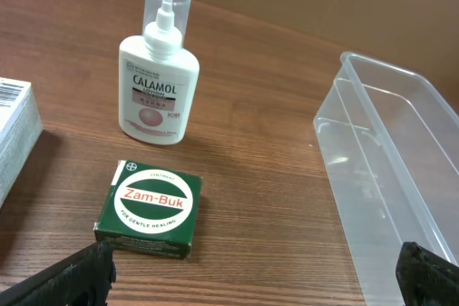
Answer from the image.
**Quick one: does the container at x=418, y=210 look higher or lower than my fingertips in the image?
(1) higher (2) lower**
1

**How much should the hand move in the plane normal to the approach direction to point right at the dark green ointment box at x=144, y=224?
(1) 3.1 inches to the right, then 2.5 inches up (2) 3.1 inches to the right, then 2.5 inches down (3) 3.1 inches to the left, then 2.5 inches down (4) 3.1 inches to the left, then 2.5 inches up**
3

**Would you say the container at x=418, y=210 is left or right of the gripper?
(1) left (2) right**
2

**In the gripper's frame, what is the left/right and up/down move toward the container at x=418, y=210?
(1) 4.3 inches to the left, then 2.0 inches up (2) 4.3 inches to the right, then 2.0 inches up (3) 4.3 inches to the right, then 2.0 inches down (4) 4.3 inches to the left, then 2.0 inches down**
3

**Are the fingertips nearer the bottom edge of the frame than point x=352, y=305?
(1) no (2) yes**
1

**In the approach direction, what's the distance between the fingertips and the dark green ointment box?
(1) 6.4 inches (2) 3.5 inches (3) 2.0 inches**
2

